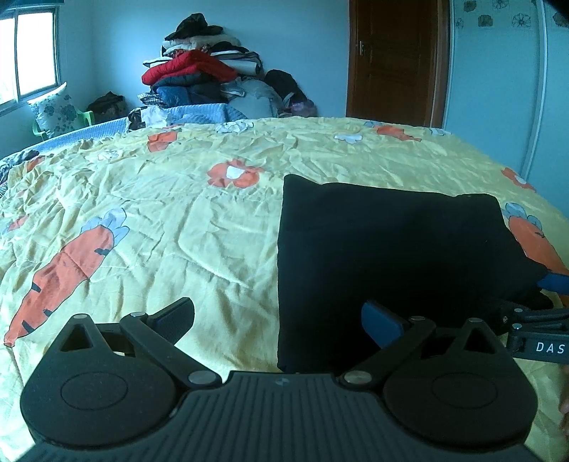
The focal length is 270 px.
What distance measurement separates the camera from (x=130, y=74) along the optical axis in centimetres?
205.7

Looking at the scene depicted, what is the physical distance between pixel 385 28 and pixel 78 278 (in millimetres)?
2761

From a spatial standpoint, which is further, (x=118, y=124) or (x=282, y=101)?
(x=282, y=101)

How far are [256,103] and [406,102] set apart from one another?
1.51 metres

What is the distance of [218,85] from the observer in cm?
170.3

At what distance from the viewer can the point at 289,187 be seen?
303 mm

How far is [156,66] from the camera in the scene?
5.140ft

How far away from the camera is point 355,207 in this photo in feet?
0.88

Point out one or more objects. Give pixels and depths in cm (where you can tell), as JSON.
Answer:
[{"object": "brown door", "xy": [395, 60], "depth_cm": 191.7}, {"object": "yellow carrot-print bedspread", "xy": [142, 213], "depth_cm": 31.2}, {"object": "floral pillow", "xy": [53, 110]}, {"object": "window", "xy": [28, 53]}]

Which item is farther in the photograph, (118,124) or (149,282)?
(118,124)

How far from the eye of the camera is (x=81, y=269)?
0.762 feet

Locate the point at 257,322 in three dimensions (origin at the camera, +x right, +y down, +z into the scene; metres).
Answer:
(-0.019, 0.062, 0.190)

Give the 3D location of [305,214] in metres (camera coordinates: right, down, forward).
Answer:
(0.023, -0.025, 0.261)

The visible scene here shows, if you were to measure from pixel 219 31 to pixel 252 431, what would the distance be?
2616mm

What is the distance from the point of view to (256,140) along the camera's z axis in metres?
0.54

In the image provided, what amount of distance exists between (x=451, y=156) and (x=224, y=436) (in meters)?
0.62

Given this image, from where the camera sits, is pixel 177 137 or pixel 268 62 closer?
pixel 177 137

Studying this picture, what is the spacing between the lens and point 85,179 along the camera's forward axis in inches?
16.11
